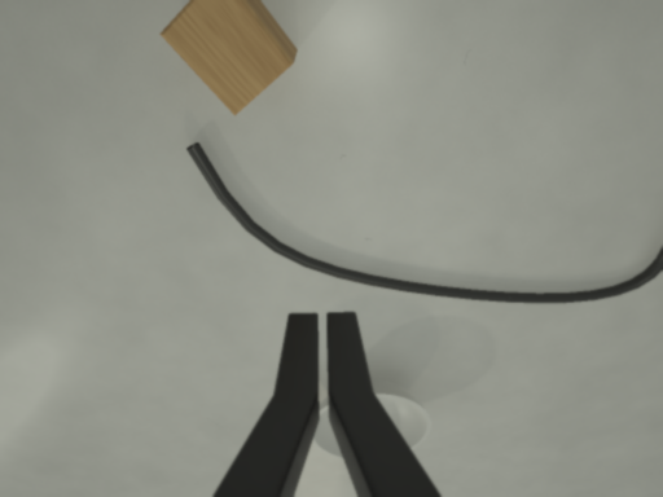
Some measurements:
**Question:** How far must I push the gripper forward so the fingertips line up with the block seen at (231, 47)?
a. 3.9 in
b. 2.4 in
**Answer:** b

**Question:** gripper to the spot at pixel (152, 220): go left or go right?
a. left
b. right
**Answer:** a

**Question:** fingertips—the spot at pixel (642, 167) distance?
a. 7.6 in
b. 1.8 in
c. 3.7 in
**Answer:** a

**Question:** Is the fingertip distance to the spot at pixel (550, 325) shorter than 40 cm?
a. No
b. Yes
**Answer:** b

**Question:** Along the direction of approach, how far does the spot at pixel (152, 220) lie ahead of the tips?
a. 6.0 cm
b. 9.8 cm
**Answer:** b

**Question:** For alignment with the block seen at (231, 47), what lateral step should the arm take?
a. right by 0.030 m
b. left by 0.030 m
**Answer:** b

